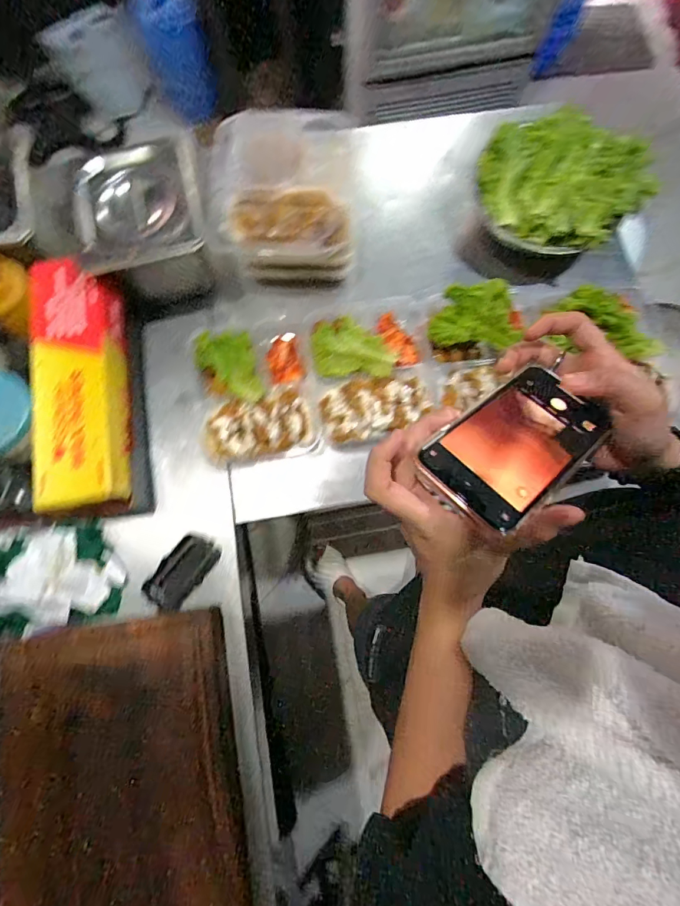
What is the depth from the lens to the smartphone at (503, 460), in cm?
28.8
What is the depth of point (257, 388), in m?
0.62
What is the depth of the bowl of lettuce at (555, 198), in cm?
68.9
